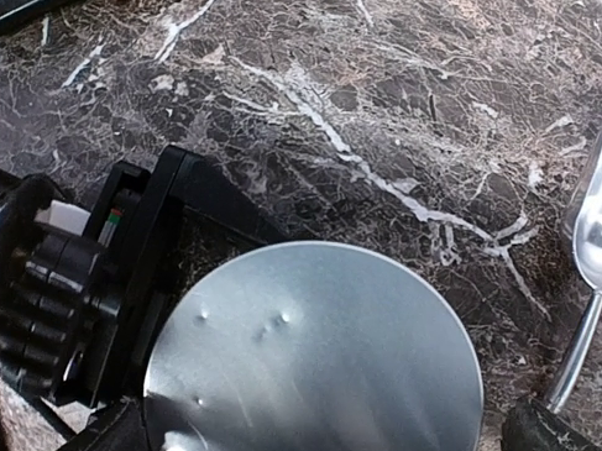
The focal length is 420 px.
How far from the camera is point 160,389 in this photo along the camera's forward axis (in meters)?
0.098

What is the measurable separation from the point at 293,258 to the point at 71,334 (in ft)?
0.177

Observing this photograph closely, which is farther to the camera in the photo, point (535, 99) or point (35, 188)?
point (535, 99)

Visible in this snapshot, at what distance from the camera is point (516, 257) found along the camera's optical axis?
19.9 centimetres

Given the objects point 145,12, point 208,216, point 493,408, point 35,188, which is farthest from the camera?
point 145,12

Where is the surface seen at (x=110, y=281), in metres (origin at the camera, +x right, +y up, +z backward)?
(-0.069, -0.020, -0.143)

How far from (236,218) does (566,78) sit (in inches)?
8.68

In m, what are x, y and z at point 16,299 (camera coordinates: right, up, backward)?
(-0.053, -0.014, -0.066)

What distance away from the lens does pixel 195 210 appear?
15.0 cm

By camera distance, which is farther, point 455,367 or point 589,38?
point 589,38

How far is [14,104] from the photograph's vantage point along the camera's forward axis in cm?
25.1

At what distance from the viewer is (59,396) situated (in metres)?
0.136

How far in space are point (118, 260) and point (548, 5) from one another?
0.304m

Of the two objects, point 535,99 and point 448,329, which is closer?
point 448,329

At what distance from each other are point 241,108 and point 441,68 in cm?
11.9

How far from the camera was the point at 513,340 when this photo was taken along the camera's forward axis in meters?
0.189

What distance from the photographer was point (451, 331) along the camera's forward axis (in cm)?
9.4

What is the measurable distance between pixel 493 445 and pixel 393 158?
6.23 inches

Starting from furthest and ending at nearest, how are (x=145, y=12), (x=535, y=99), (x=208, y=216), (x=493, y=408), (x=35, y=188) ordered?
(x=145, y=12)
(x=535, y=99)
(x=493, y=408)
(x=208, y=216)
(x=35, y=188)

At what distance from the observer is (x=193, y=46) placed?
0.245 meters

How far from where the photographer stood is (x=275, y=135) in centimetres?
22.5

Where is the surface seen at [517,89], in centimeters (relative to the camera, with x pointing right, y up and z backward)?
(12.8, 8.1, -22.0)

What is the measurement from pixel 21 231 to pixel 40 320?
0.057 feet
